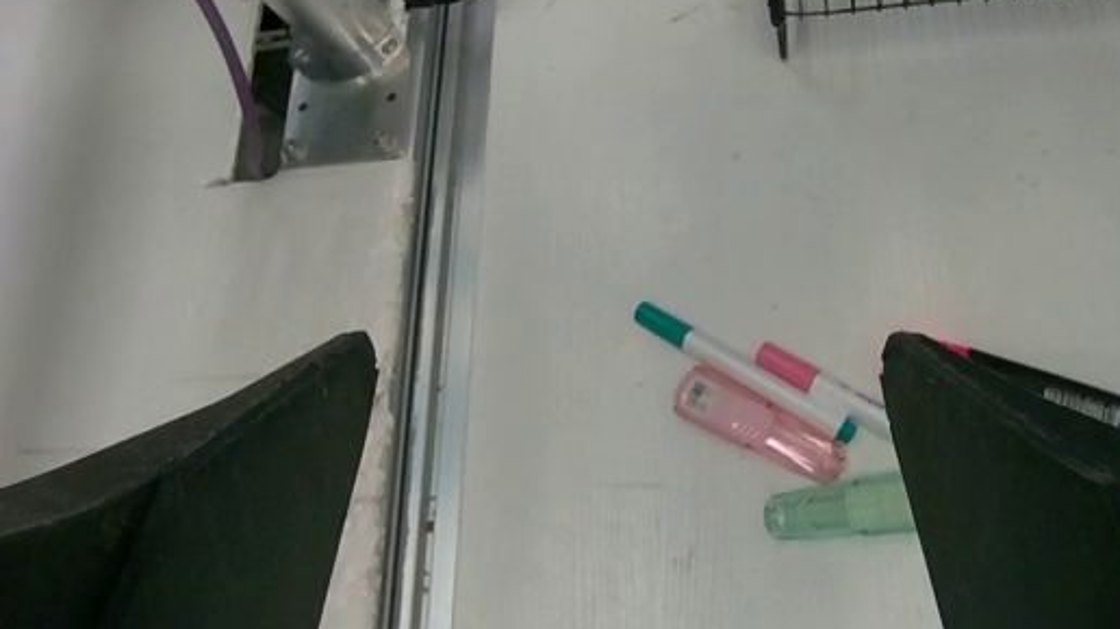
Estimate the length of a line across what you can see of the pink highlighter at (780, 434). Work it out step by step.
Real size ≈ 8.4 cm
Edges: (679, 384), (842, 466)
Apparent size = sqrt((842 - 679)^2 + (466 - 384)^2) = 182 px
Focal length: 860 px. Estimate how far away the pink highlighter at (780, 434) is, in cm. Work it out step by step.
Depth = focal length * real size / apparent size = 860 * 8.4 / 182 = 39.7 cm
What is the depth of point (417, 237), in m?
0.484
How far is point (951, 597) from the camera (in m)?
0.117
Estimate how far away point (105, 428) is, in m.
0.484
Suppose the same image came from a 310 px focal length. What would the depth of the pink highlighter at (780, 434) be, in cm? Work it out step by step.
Depth = focal length * real size / apparent size = 310 * 8.4 / 182 = 14.3 cm
